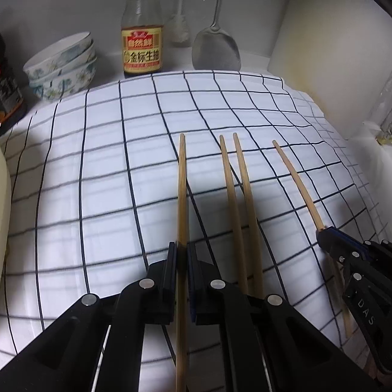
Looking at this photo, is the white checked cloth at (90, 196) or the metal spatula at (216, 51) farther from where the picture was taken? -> the metal spatula
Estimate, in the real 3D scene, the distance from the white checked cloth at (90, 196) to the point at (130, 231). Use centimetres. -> around 4.9 centimetres
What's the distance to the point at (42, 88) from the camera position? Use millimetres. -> around 156 millimetres
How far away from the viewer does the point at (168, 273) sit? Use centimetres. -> around 8.2 centimetres
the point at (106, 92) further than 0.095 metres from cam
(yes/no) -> yes
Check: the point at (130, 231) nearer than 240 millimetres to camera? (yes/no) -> yes
